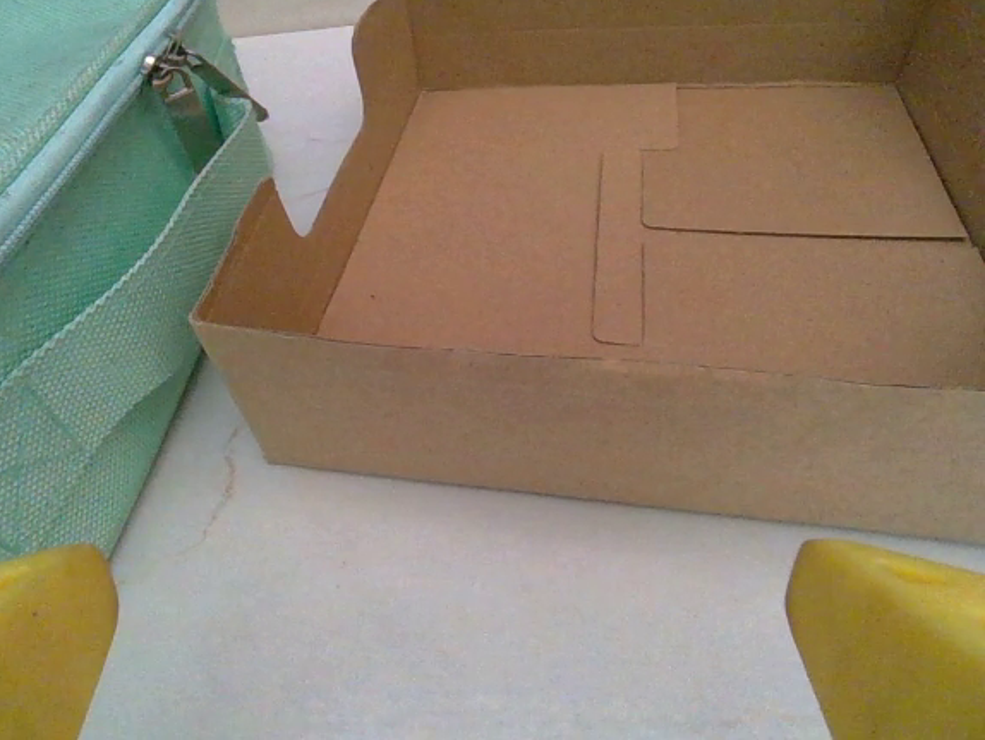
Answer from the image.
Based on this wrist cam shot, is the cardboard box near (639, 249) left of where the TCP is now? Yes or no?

no

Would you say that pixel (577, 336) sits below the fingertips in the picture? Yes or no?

no

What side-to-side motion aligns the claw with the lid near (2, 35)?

left 5.4 inches

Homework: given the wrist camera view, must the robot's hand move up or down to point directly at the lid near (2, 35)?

up

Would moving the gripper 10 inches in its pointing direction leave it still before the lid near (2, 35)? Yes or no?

no

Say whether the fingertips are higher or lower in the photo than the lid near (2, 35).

lower

